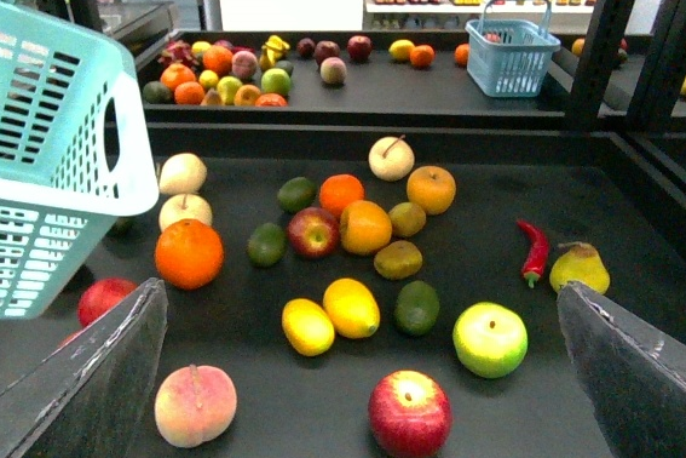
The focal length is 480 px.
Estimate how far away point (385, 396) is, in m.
0.489
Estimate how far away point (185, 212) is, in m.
0.766
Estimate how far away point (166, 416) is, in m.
0.483
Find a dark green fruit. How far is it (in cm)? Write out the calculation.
Location: (418, 307)
Opposite edges: (408, 335), (425, 283)
Apparent size = √((425 − 408)² + (335 − 283)²) = 55 px
Actual size ≈ 7.2 cm
Distance = focal length × actual size ÷ apparent size = 480 × 7.2 ÷ 55 = 62.8 cm
